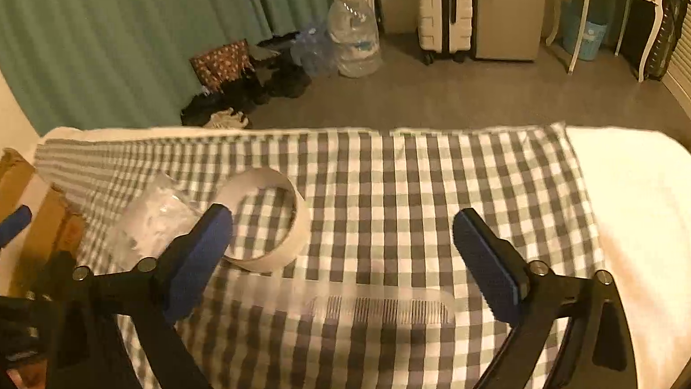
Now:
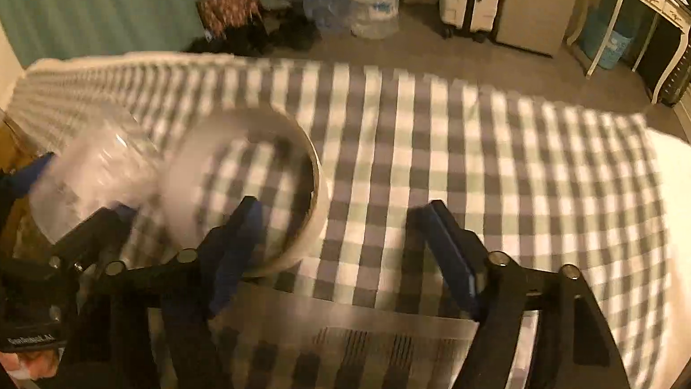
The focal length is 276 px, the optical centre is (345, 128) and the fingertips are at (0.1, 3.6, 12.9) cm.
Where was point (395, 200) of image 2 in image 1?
[351, 216]
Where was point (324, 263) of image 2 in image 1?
[310, 258]
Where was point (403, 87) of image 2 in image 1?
[352, 143]
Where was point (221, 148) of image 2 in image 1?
[241, 196]
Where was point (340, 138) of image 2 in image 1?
[315, 182]
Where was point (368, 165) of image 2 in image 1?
[333, 197]
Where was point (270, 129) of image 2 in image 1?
[271, 181]
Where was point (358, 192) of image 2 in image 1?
[328, 214]
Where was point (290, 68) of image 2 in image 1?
[279, 137]
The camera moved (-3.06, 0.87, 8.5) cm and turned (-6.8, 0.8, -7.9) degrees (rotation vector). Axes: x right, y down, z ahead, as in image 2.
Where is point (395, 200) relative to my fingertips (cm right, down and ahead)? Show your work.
Same point in image 1: (351, 216)
Lens distortion: small
Corrected for the turn = (351, 216) rotated by (6.8, -0.8, 7.9) degrees = (337, 181)
Parallax in x = 337 − 395 = -58 px
Pixels from centre = 337 − 345 = -8 px
Depth = (focal length × move right − pixels from centre × move ahead) ÷ parallax = (276 × (-3.06) − (-8) × 8.5) ÷ (-58) = (-844.56 − (-68)) ÷ (-58) = -776.56 ÷ (-58) = 13.4 cm
Right of the camera = (x − centre x) × depth ÷ focal length = (395 − 345) × 13.4 ÷ 276 = 2.4 cm
Down from the camera = (y − centre y) × depth ÷ focal length = (200 − 128) × 13.4 ÷ 276 = 3.5 cm
Offset = (right, down, depth) − fingertips = (2.4, 3.5, 13.4) − (0.1, 3.6, 12.9) = (2.3, -0.1, 0.5) cm
Between the fingers? maybe
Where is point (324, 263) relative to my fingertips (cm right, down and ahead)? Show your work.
Same point in image 1: (310, 258)
Lens distortion: too large to triangulate
Depth by eye ≈ 11.3 cm
Right of the camera ≈ -0.9 cm
Down from the camera ≈ 6.0 cm
Offset = (right, down, depth) − fingertips = (-0.9, 6.0, 11.3) − (0.1, 3.6, 12.9) = (-1.0, 2.4, -1.6) cm
Between the fingers? no
